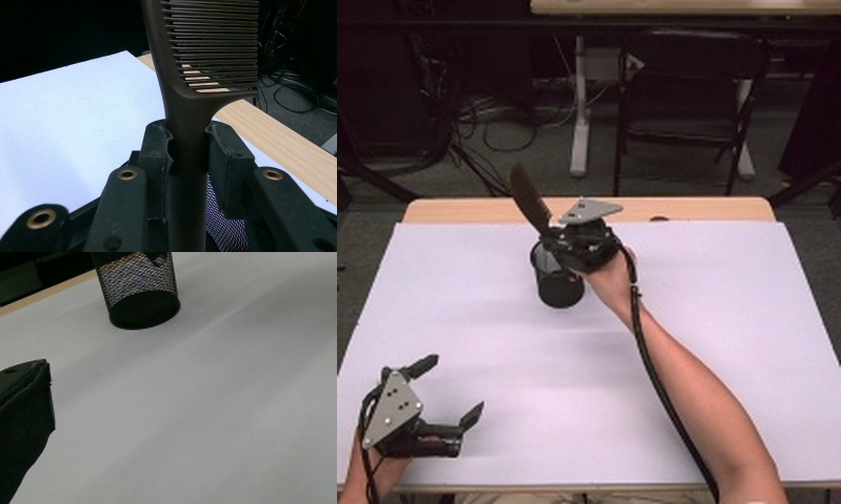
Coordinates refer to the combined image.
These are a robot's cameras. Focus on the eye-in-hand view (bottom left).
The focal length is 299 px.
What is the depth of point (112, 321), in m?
0.332
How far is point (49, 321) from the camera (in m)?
0.368
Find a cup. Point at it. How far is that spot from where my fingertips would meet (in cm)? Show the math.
Where the fingertips would meet: pixel (202, 375), depth ≈ 11.2 cm
Cup: pixel (134, 270), depth ≈ 28.7 cm
Forward = object depth − fingertip depth = 28.7 − 11.2 = 17.5 cm
Right of the fingertips ≈ -4.9 cm
Down from the fingertips ≈ -9.8 cm
Total distance = √(forward² + right² + down²) = √(17.5² + (-4.9)² + (-9.8)²) = 20.6 cm
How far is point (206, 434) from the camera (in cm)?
19.7
